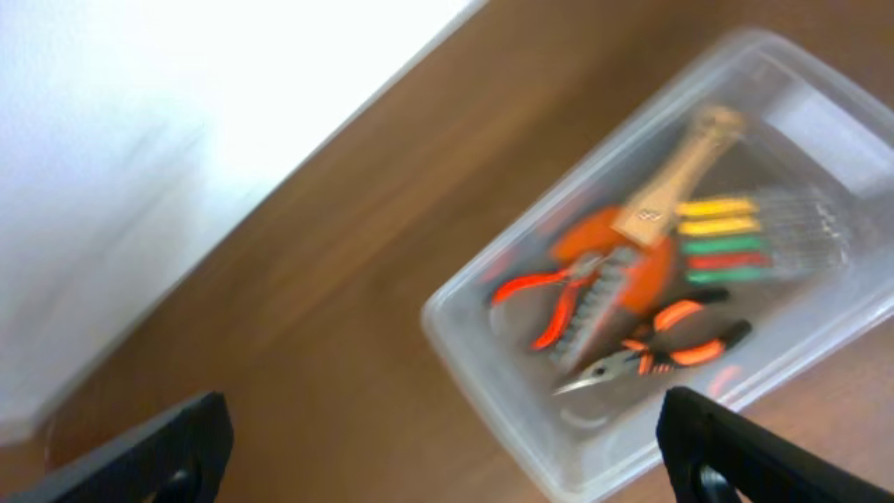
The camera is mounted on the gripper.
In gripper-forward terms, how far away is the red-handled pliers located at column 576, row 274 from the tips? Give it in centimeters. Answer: 29.4 centimeters.
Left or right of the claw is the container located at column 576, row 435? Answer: Right.
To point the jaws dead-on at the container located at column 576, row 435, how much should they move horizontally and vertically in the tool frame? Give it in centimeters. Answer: Right 11.5 centimeters, then down 25.4 centimeters.
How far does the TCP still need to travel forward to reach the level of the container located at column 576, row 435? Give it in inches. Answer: 8.8 inches.
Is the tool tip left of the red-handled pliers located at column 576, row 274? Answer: Yes.
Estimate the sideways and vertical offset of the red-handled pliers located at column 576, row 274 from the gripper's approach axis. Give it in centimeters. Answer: Right 11.7 centimeters, then down 12.8 centimeters.
